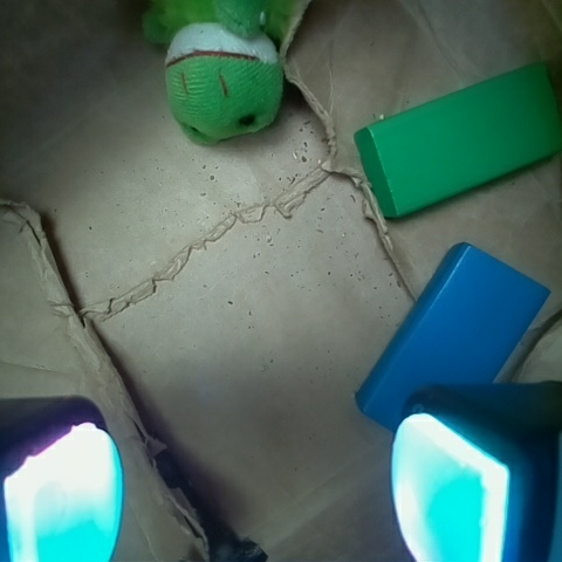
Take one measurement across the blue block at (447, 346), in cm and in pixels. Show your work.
Actual size ≈ 3.6 cm
Endpoints: (405, 319), (495, 377)
Size in pixels = √((495 - 405)² + (377 - 319)²) = 107 px
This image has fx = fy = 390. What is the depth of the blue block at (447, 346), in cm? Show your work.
Distance from the camera = focal length × actual size / size in pixels = 390 × 3.6 / 107 = 13.1 cm
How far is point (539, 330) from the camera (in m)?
0.140
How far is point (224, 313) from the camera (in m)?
0.149
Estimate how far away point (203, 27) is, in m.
0.113
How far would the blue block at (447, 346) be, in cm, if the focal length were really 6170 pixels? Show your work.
Distance from the camera = focal length × actual size / size in pixels = 6170 × 3.6 / 107 = 207.6 cm
